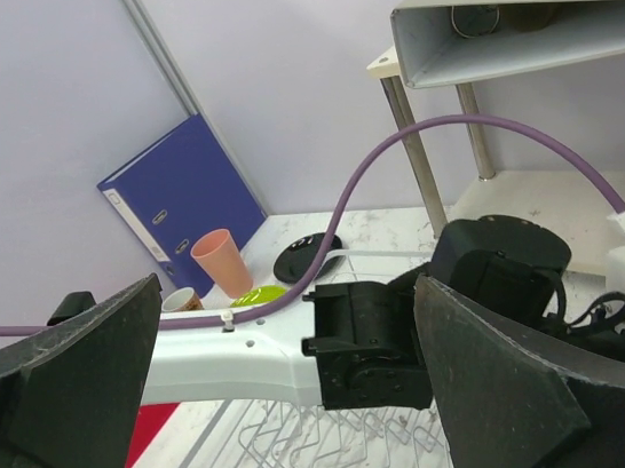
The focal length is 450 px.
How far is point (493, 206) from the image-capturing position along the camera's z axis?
70.2 cm

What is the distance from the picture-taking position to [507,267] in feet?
0.82

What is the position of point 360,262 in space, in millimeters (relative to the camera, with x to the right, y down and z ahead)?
(88, 53, 841)

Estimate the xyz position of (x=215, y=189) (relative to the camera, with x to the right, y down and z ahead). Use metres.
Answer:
(-0.223, -0.103, 1.022)

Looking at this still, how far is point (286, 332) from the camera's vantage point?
292 mm

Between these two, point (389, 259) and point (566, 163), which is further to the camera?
point (389, 259)

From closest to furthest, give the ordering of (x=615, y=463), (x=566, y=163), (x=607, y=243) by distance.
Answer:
(x=615, y=463), (x=607, y=243), (x=566, y=163)

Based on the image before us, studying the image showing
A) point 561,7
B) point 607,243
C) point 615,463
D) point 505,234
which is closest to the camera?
point 615,463

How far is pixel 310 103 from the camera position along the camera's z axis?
2.874 ft

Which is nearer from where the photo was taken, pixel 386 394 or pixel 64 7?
pixel 386 394

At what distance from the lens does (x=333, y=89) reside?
830 millimetres

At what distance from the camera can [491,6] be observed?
0.44 m

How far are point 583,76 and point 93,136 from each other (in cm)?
83.6

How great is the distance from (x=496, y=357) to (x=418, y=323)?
54 mm

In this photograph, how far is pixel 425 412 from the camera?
0.55m

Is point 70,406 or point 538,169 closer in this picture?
point 70,406

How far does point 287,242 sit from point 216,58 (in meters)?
0.42

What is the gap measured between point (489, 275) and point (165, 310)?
2.222ft

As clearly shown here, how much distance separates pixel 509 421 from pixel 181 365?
241 mm

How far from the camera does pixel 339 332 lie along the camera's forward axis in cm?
28.9

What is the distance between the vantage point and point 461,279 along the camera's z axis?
0.26 meters

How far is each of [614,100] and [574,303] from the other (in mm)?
280

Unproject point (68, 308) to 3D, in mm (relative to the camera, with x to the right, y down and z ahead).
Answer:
(-185, 56, 329)
